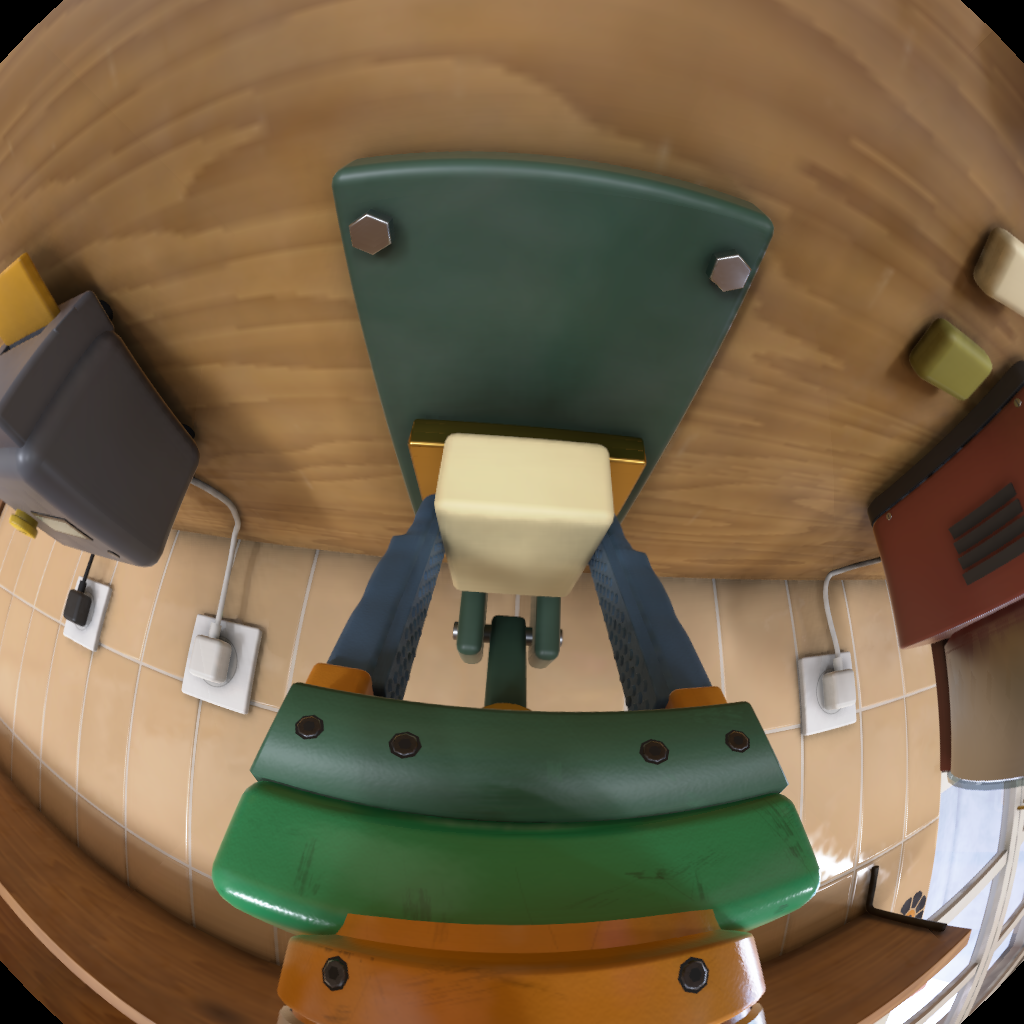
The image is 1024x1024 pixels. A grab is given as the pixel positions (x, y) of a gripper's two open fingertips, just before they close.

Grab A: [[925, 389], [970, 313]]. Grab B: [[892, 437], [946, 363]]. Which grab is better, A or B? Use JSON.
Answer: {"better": "A", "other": "finger_hits_object"}

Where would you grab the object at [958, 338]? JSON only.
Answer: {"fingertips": [[920, 387], [974, 315]]}

